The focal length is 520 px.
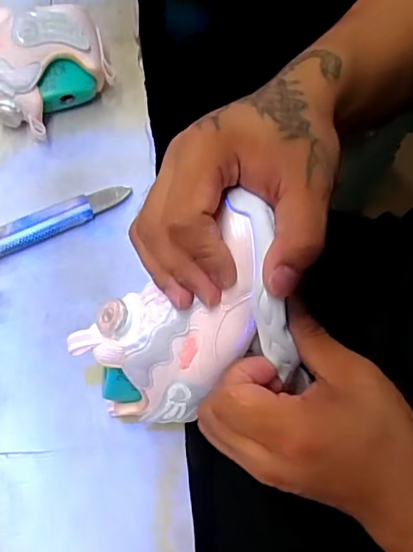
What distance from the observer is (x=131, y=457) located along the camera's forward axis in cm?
39.2

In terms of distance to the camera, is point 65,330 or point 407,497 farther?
point 65,330

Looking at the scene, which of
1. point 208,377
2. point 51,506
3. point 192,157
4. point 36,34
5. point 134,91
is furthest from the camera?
point 134,91

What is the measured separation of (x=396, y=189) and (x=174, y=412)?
3.741 ft

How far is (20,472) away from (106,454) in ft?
0.219

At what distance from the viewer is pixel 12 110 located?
1.536 feet

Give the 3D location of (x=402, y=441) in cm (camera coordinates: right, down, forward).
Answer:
(10.3, 8.8, 27.7)

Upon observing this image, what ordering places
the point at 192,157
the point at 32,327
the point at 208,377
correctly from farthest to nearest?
the point at 32,327 → the point at 208,377 → the point at 192,157

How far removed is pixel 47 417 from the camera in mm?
390

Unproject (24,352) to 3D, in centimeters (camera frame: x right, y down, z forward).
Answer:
(-15.0, 6.3, 41.0)

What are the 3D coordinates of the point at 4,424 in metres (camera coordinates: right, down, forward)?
(-0.158, 0.116, 0.383)

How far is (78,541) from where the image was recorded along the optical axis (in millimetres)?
358

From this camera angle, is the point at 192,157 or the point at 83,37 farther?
the point at 83,37

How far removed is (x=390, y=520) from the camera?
0.913 ft

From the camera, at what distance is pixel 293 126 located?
28.7 cm

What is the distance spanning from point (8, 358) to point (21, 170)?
179 mm

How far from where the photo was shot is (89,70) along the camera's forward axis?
0.485 m

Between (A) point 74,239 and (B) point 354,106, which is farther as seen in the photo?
(A) point 74,239

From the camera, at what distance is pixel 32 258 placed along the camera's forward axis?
0.442 metres

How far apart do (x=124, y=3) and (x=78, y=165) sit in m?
0.191

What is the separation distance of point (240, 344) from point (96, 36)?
0.330m

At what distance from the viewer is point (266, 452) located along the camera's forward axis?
10.62 inches

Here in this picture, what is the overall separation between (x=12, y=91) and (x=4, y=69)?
0.059ft
